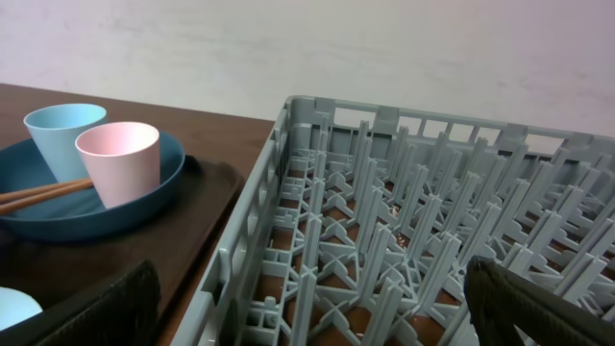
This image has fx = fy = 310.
Quick one: lateral offset from the jaws to the blue plate at pixel column 71, row 217, in centimetres? Just the number. Count left as positive. -> 20.2
Estimate how much forward motion is left before the fingertips draw level with the blue plate at pixel column 71, row 217. (in centimetres) Just the number. -> 15.3
